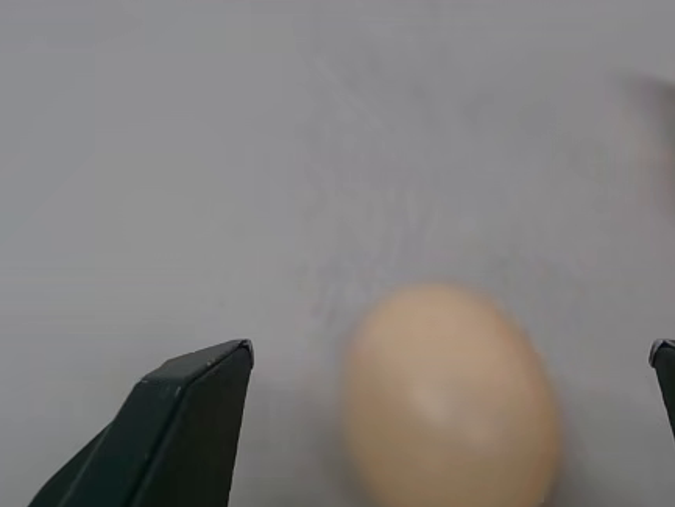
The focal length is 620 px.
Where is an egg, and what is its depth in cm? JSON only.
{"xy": [451, 420], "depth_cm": 10.3}
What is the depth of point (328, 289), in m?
0.151
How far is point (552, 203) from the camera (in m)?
0.174
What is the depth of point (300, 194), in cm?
17.1
